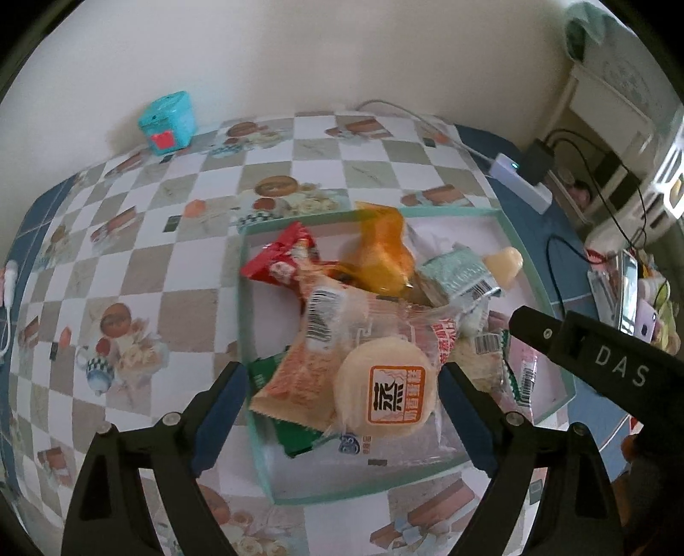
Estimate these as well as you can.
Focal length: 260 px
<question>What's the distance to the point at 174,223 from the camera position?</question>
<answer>26.0 centimetres</answer>
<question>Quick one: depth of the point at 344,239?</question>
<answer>25.8 centimetres</answer>
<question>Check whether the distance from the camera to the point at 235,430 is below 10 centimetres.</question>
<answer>no</answer>
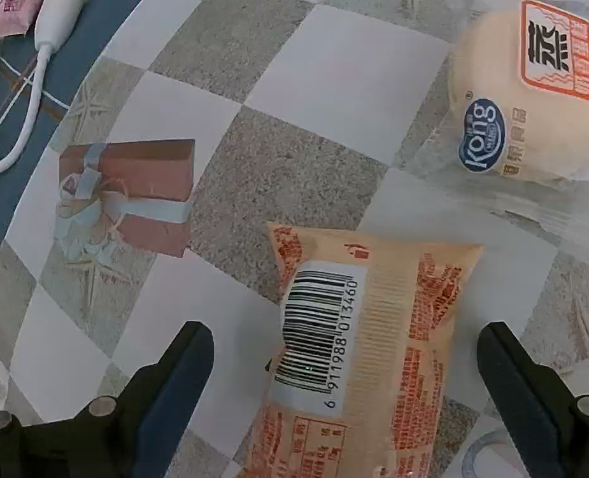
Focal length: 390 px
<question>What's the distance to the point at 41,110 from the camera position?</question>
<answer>20.5 centimetres</answer>
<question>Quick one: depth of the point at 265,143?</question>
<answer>14.9 centimetres</answer>
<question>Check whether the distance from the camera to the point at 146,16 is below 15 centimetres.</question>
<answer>no</answer>
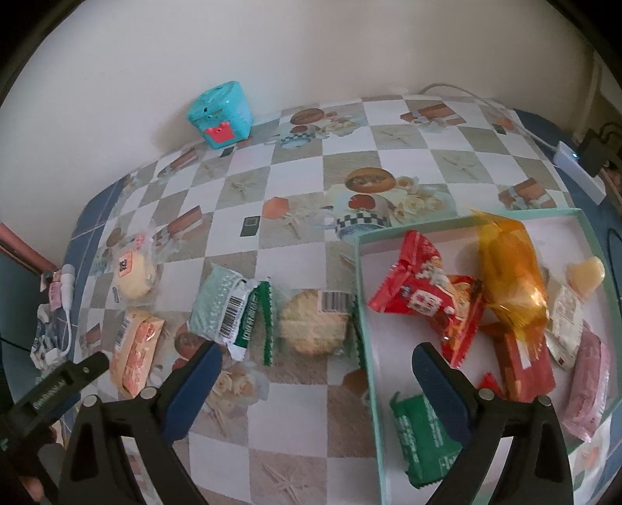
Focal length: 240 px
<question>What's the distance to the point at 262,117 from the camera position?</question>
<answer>34.1 centimetres</answer>
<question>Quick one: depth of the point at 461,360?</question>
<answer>13.8 centimetres</answer>
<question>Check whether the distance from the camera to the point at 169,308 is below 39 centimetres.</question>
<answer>yes</answer>
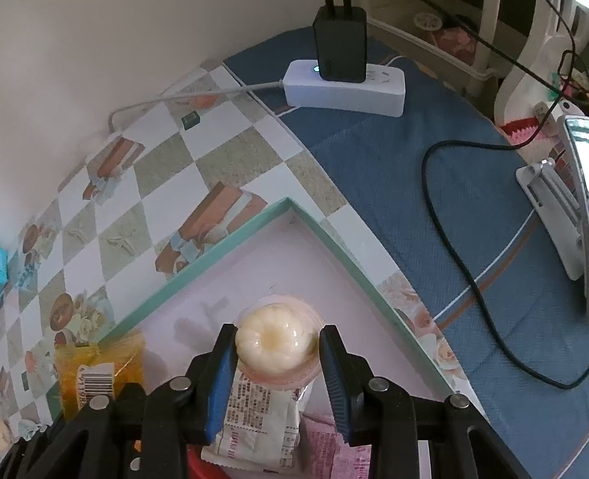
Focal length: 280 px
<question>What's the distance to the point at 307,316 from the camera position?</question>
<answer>10.7 centimetres</answer>
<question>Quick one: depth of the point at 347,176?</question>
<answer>21.4 centimetres</answer>
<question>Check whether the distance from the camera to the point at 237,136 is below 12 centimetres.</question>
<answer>no</answer>
